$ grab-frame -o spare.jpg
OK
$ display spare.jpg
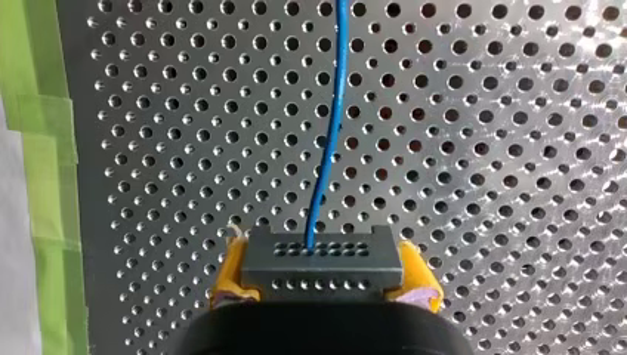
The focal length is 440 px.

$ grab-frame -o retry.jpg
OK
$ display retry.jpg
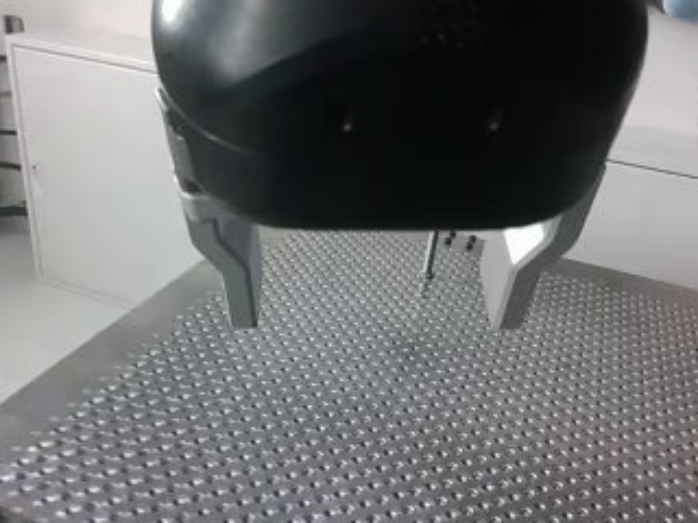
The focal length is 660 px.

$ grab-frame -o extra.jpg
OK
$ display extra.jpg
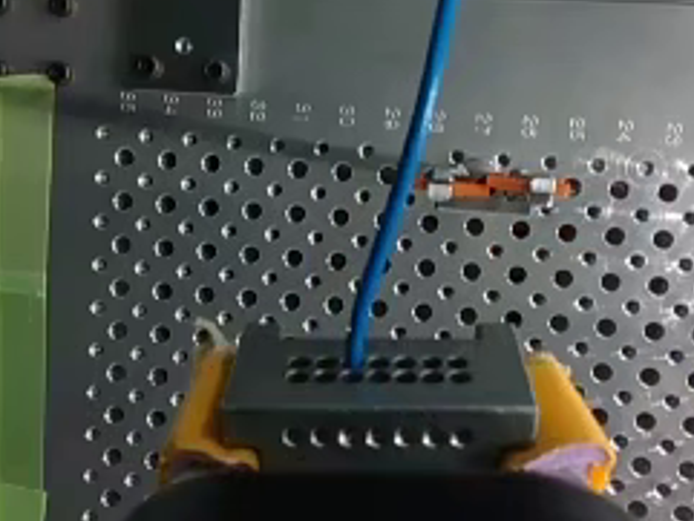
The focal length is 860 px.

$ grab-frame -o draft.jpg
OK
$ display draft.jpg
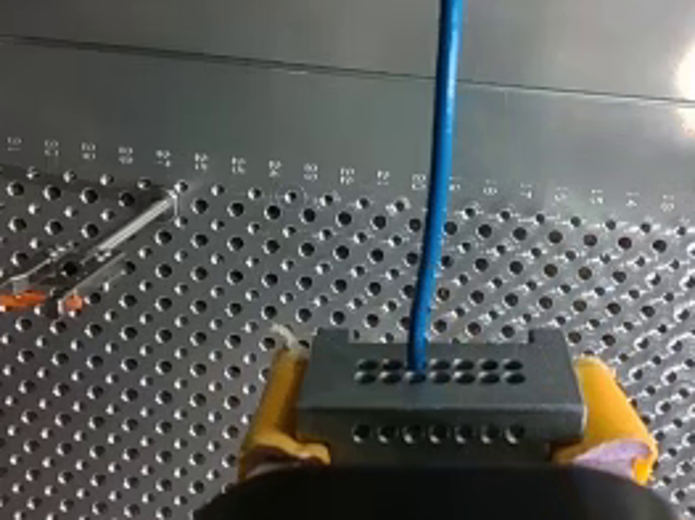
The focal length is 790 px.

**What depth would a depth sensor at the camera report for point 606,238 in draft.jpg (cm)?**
43.9cm

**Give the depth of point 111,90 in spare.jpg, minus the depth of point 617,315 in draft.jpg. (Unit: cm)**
-15.2cm

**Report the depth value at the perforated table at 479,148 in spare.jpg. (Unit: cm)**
28.4cm

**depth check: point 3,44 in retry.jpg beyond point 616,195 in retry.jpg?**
Yes

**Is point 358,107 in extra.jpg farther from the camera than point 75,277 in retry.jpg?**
No

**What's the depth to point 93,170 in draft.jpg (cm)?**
45.4cm

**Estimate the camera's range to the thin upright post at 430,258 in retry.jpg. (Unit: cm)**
81.1cm

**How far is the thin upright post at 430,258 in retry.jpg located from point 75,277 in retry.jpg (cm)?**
143.3cm

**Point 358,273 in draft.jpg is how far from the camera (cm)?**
46.1cm

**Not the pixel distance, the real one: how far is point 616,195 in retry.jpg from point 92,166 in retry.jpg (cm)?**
127.0cm

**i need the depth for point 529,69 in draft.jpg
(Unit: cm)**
41.6cm

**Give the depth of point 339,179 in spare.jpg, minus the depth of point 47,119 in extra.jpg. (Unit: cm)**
-10.3cm

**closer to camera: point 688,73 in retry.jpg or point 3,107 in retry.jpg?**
Point 688,73 in retry.jpg

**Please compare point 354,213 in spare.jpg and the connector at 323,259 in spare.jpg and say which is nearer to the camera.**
The connector at 323,259 in spare.jpg

